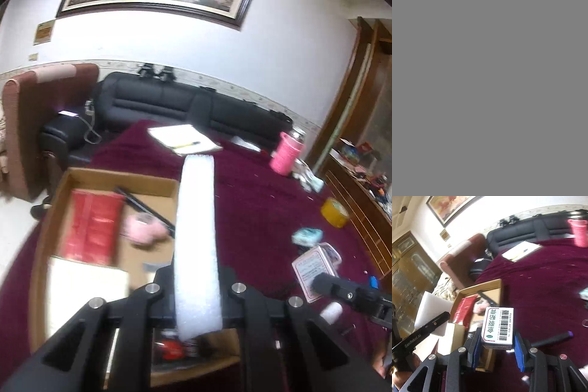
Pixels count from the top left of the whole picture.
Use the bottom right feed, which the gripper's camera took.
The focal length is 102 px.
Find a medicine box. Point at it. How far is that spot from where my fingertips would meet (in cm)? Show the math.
Where the fingertips would meet: pixel (496, 331), depth: about 12.9 cm
Medicine box: pixel (498, 325), depth: about 10.8 cm
Forward = object depth - fingertip depth = 10.8 - 12.9 = -2.1 cm
Right of the fingertips: about 0.1 cm
Down from the fingertips: about -1.2 cm
Straight-line distance = sqrt(forward^2 + right^2 + down^2) = sqrt((-2.1)^2 + 0.1^2 + (-1.2)^2) = 2.4 cm
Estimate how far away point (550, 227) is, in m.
0.906
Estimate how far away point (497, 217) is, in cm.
126.4
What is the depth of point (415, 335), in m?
0.102
